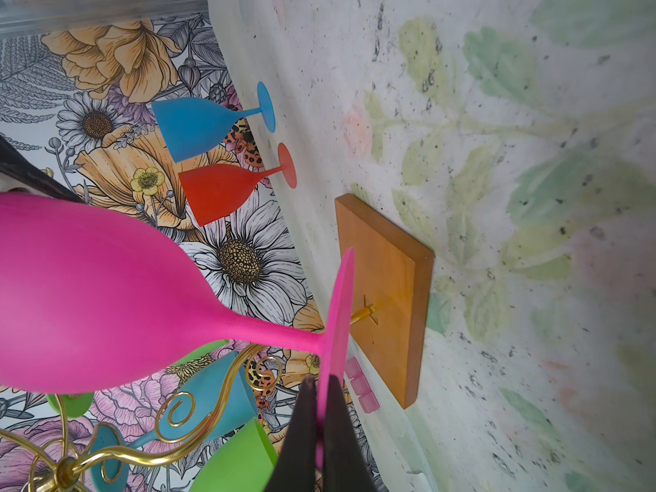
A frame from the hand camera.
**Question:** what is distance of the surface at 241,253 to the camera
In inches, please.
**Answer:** 25.4 inches, roughly.

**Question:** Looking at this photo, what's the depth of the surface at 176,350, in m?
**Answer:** 0.104 metres from the camera.

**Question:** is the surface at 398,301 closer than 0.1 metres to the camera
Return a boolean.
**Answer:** false

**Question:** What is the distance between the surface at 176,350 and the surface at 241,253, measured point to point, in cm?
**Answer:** Best guess: 56.0 centimetres.

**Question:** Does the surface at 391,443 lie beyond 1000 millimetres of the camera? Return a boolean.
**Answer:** false

